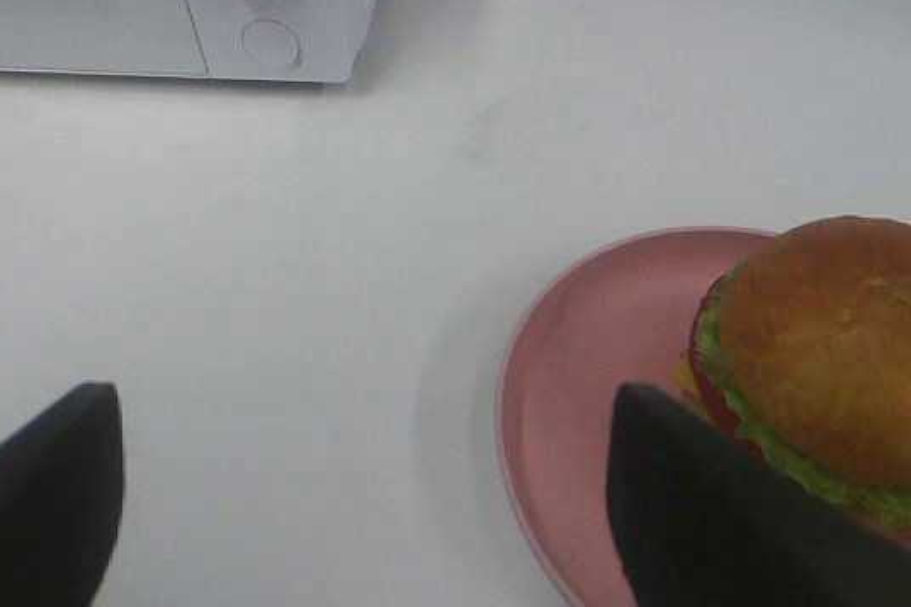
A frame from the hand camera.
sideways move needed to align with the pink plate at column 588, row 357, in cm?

10.8 cm to the right or so.

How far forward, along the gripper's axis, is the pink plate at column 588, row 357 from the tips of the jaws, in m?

0.244 m.

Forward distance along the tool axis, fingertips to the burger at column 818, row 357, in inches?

That'd be 5.9 in.

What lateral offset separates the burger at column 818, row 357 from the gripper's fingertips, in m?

Should be 0.156 m to the right.

